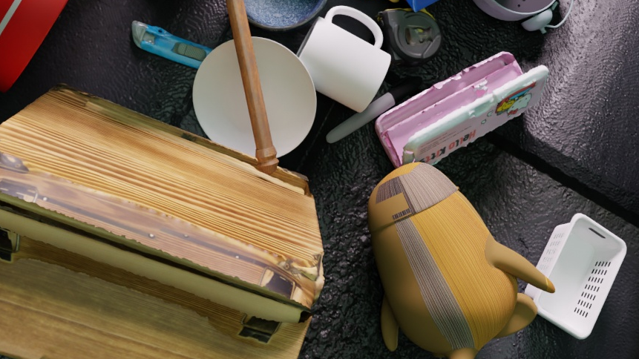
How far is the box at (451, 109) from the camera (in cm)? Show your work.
Edges: (386, 154), (547, 66)
Real size ~ 20.9 cm
Apparent size = sqrt((547 - 386)**2 + (154 - 66)**2) = 183 px
Focal length ~ 680 px
Depth = focal length * real size / apparent size = 680 * 20.9 / 183 = 77.7 cm
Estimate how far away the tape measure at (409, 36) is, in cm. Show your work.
Edges: (384, 36), (442, 36)
Real size ~ 6.8 cm
Apparent size = 442 - 384 = 58 px
Depth = focal length * real size / apparent size = 680 * 6.8 / 58 = 79.7 cm
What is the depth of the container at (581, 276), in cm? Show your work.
Edges: (599, 223), (552, 323)
Real size ~ 13.2 cm
Apparent size = sqrt((599 - 552)**2 + (323 - 223)**2) = 110 px
Depth = focal length * real size / apparent size = 680 * 13.2 / 110 = 81.6 cm
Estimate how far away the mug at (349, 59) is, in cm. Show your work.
Edges: (367, 15), (325, 95)
Real size ~ 10.2 cm
Apparent size = sqrt((367 - 325)**2 + (95 - 15)**2) = 90 px
Depth = focal length * real size / apparent size = 680 * 10.2 / 90 = 77.1 cm
